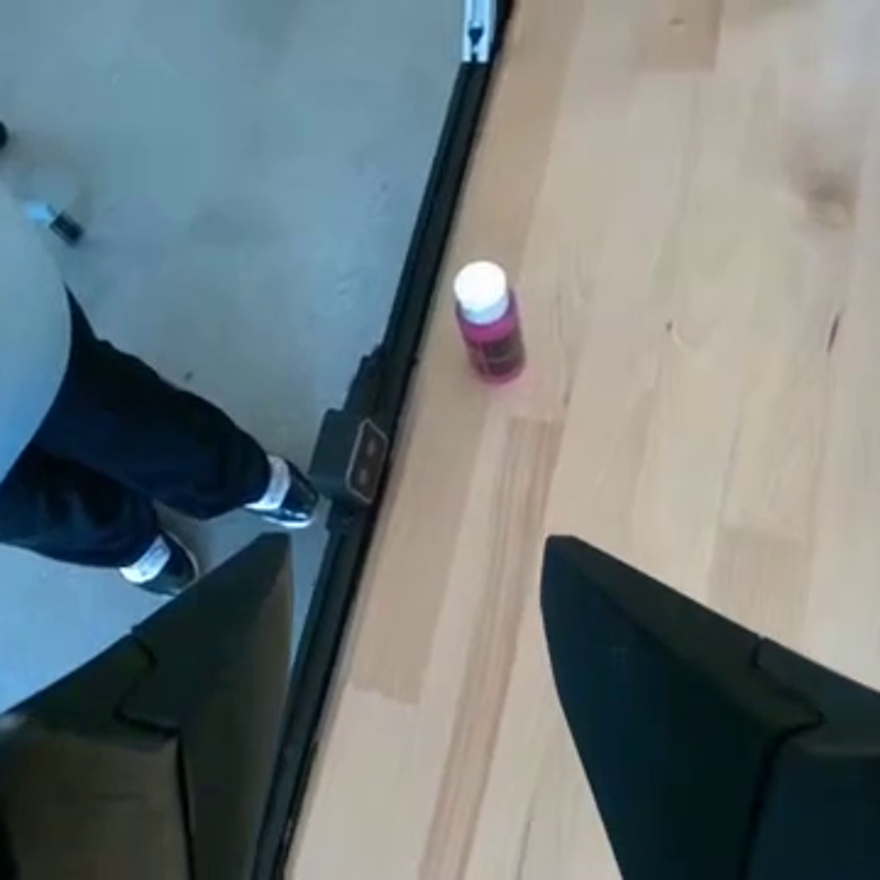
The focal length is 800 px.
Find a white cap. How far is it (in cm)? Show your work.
Pixel: (482, 292)
Edges: (473, 262), (492, 320)
Apparent span = sqrt((492 - 473)**2 + (320 - 262)**2) = 61 px
Actual span ~ 3.2 cm
Depth = focal length * actual span / apparent span = 800 * 3.2 / 61 = 42.0 cm
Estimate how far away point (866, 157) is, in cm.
47.7
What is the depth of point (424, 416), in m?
0.506
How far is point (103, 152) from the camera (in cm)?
180.1
